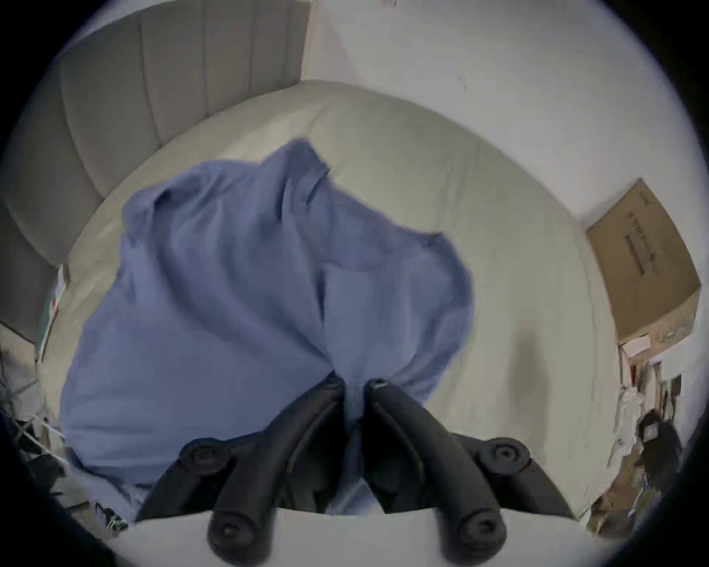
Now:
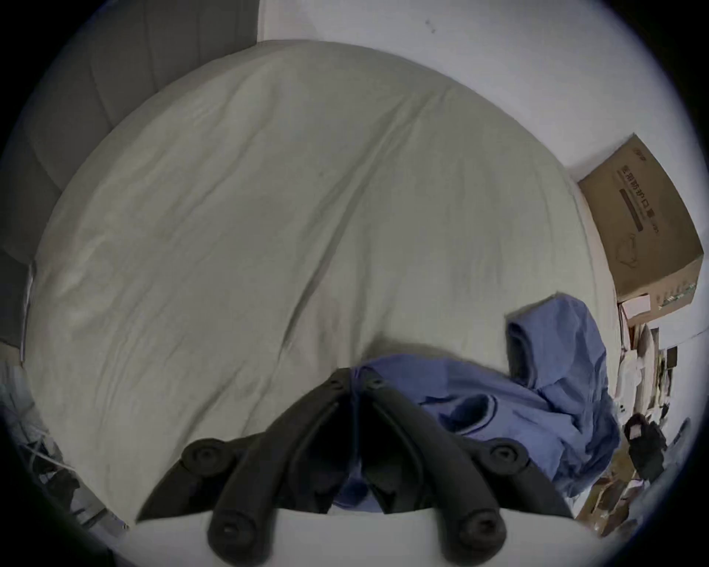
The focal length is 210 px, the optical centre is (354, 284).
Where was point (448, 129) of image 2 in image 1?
[481, 207]
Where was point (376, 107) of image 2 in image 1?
[428, 188]
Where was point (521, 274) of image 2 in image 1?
[531, 336]
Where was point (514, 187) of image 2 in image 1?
[530, 258]
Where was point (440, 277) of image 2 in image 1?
[477, 344]
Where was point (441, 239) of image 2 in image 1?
[478, 316]
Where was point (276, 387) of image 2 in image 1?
hidden
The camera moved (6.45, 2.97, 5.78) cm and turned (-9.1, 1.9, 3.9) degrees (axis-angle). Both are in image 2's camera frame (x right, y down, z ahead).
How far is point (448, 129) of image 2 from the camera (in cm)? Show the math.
Match in image 1: (481, 207)
Lens distortion: too large to triangulate
Estimated depth ≈ 23.4 cm
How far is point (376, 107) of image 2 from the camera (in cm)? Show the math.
Match in image 1: (428, 188)
Lens distortion: too large to triangulate
Estimated depth ≈ 21.0 cm
